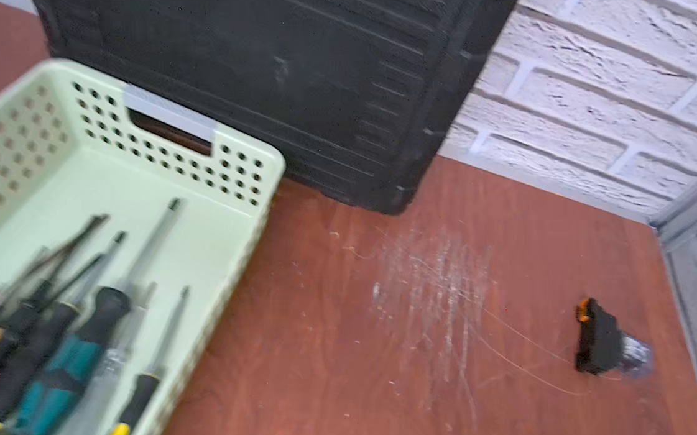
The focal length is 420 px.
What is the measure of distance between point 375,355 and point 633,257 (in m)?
0.36

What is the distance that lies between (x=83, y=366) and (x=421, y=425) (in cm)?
25.5

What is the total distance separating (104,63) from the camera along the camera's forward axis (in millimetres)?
383

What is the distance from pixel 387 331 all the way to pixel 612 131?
382 mm

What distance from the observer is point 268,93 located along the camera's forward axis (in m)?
0.37

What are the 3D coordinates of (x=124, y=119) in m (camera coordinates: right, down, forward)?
(-0.194, -0.078, 0.369)

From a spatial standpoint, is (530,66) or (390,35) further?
(530,66)

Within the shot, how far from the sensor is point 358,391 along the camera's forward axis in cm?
33.6

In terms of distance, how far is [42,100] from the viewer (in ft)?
1.14

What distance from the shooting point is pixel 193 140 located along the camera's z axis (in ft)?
1.23

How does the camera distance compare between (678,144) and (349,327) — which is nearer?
(349,327)

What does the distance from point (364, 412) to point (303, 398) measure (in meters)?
0.05

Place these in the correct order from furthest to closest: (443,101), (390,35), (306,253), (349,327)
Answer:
(306,253)
(349,327)
(443,101)
(390,35)

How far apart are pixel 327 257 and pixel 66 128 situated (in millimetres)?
257

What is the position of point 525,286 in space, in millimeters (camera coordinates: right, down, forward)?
(187, 70, 439)

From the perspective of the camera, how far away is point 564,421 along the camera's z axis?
1.197ft

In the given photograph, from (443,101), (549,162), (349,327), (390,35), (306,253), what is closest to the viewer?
(390,35)

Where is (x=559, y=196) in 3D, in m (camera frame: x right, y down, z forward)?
(0.270, -0.024, 0.539)

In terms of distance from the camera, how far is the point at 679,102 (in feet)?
1.59

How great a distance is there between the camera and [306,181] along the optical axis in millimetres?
435

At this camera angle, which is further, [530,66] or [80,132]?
[530,66]

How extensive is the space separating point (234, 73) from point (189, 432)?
26.6cm

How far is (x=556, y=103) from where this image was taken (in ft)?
1.69
